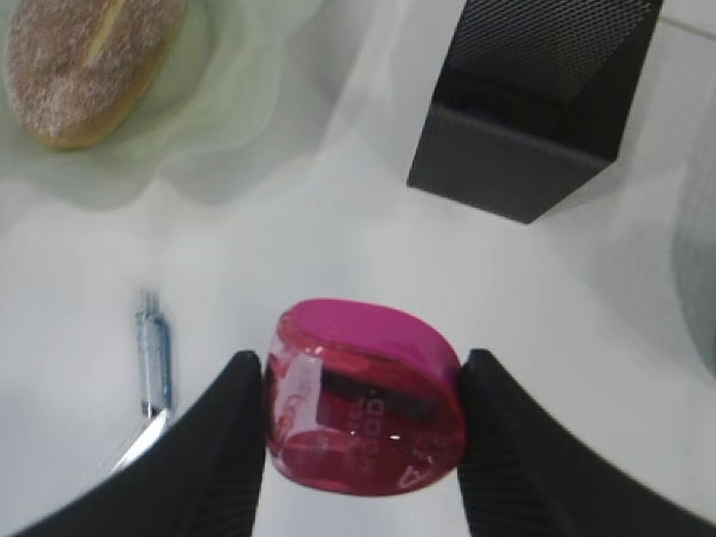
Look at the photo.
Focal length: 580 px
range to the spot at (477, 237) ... 12.4 in
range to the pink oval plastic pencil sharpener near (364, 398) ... 4.2 in
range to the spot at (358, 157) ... 12.7 in
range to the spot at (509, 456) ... 3.3 in
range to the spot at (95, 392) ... 12.0 in
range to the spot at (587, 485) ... 2.9 in
